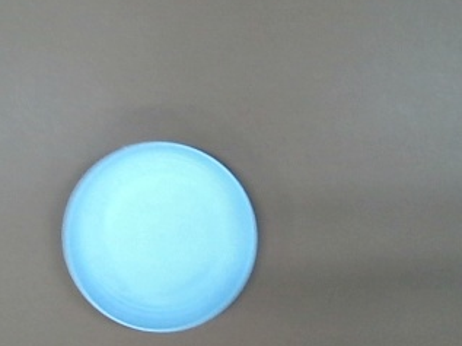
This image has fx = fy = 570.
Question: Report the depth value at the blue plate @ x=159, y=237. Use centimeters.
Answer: 60.7 centimeters.

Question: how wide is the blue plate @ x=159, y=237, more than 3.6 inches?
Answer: yep

